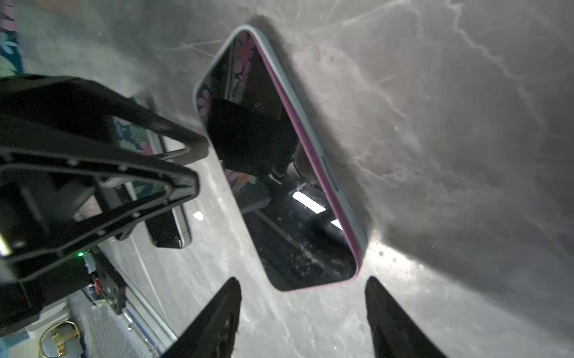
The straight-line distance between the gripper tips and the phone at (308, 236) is 0.037 meters.
